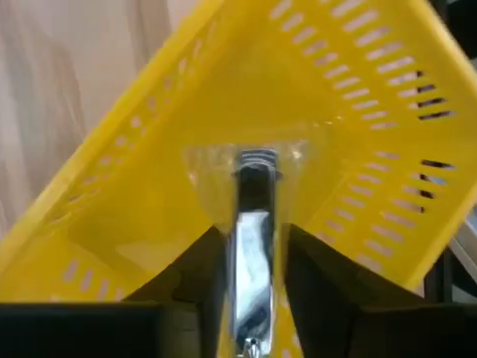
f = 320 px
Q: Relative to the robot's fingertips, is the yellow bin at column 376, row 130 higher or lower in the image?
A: higher
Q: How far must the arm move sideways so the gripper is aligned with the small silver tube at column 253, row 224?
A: 0.003 m left
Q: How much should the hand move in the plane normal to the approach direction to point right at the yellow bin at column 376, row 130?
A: 0.058 m right, 0.027 m up
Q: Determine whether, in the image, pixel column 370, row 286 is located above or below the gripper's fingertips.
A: below
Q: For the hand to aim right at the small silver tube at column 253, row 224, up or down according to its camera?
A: up
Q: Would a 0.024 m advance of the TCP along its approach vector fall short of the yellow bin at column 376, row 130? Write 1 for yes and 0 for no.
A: 1
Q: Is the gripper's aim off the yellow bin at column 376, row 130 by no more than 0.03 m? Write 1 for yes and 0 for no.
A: 0
